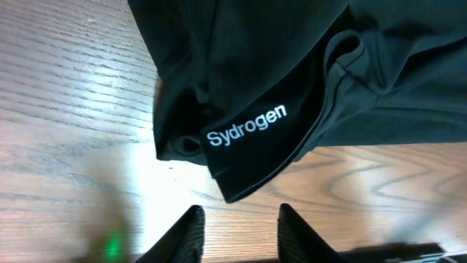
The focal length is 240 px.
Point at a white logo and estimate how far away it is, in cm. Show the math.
Position in the image: (217, 138)
Opposite edges: (210, 142), (286, 113)
Size in the image = sqrt((286 - 210)**2 + (142 - 113)**2) = 81 px
Physical size ~ 4.9 cm
Depth = focal length * physical size / size in the image = 240 * 4.9 / 81 = 14.5 cm
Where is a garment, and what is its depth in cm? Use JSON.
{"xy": [294, 76], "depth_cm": 14.9}
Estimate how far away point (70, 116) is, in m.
0.174
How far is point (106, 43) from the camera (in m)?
0.155
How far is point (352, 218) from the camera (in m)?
0.376
